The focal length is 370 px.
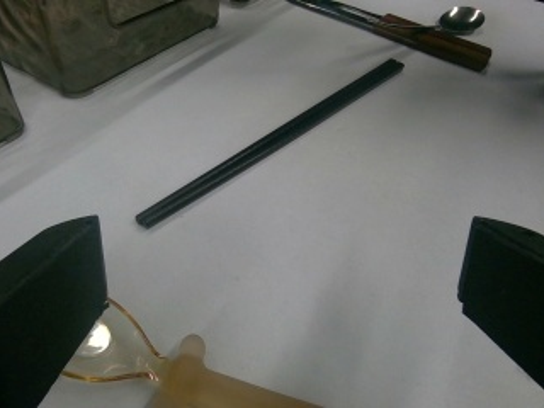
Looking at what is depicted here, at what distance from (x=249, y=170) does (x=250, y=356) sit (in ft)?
0.315

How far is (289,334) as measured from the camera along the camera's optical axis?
0.142 m

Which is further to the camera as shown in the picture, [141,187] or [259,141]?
[259,141]

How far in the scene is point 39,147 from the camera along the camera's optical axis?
0.182 m

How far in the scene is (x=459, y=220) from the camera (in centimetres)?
19.8

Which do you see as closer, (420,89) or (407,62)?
(420,89)

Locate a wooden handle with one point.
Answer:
(449, 33)

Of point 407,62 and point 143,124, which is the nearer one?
point 143,124

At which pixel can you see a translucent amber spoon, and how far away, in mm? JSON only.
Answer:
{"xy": [186, 383], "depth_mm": 115}

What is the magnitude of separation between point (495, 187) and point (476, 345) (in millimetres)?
106

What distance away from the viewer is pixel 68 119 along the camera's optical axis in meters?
0.199

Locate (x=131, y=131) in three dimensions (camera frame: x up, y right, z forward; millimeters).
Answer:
(40, -78, 201)

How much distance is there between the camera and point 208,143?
20.5 cm

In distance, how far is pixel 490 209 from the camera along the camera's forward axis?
0.681 ft

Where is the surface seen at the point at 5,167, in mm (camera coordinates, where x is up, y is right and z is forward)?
(18, -129, 170)

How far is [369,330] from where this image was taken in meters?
0.149

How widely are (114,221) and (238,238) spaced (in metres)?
0.056

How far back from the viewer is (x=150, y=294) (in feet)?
0.465
